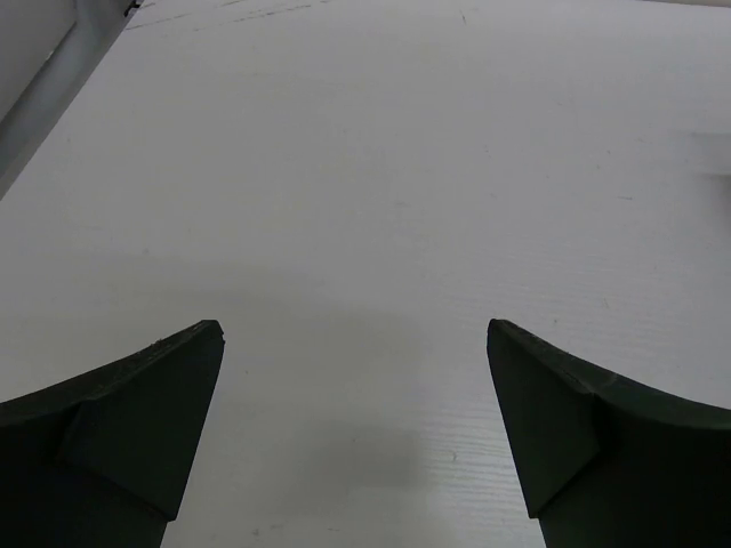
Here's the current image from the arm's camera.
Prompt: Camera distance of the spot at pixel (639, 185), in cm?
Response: ~29.6 cm

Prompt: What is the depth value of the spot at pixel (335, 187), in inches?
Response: ~11.2 in

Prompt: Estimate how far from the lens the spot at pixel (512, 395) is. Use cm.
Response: ~12.5 cm

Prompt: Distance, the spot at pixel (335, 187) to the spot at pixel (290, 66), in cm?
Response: ~13.5 cm

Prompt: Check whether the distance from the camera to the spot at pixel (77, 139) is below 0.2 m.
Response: no

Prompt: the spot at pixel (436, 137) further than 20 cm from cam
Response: yes

